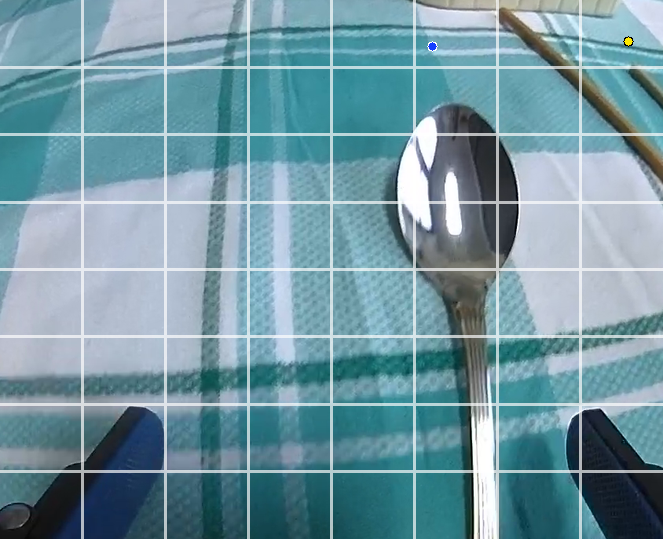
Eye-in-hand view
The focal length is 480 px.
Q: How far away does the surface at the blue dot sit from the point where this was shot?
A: 21.1 centimeters
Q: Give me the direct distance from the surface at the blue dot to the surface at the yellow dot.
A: 13.6 centimeters
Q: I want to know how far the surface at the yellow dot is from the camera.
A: 23.1 centimeters
